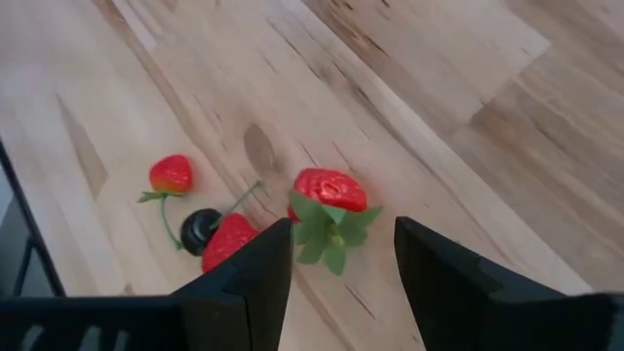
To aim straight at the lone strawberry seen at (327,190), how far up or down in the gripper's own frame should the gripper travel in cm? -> up by 1.1
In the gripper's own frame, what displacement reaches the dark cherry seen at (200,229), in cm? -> left by 7.0, then down by 2.6, then forward by 4.5
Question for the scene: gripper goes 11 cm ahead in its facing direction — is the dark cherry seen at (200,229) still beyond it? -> No.
